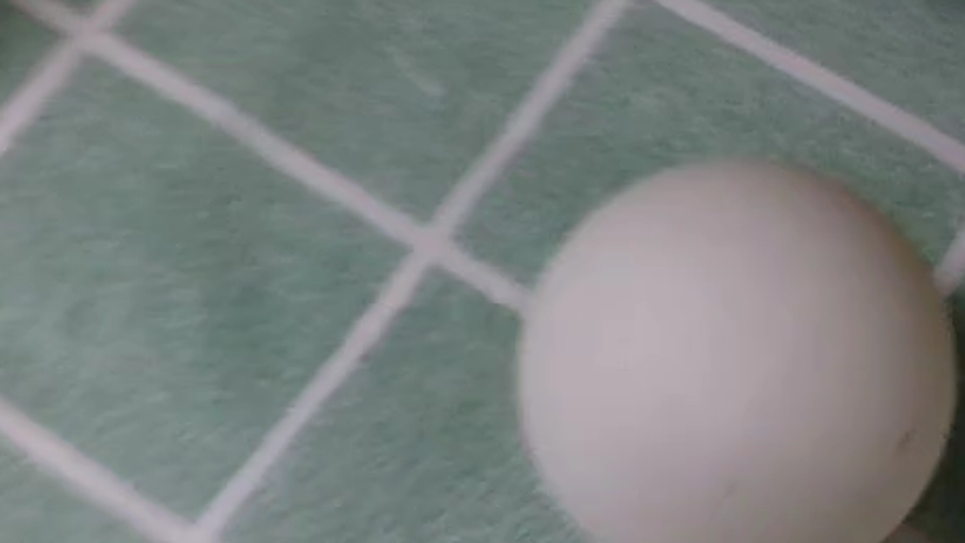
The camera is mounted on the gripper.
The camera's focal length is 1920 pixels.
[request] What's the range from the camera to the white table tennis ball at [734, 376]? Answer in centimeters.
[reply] roughly 17.7 centimeters
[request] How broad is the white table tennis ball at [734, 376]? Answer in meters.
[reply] roughly 0.042 meters
